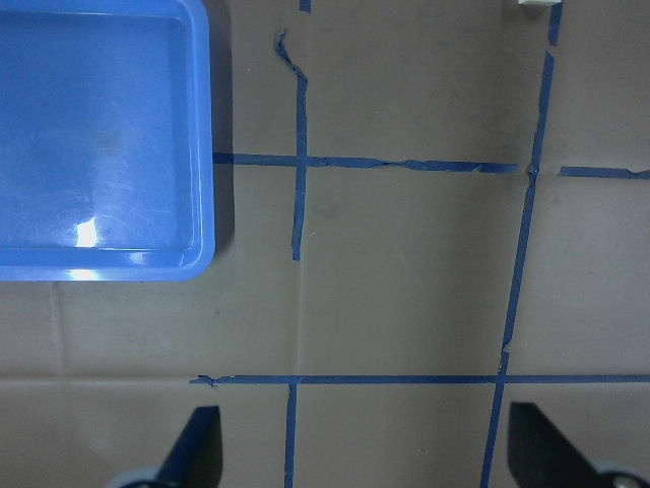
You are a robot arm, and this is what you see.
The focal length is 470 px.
Prompt: Are my fingertips within 820 millimetres of the tray at (x=103, y=122)?
A) No B) Yes
Response: B

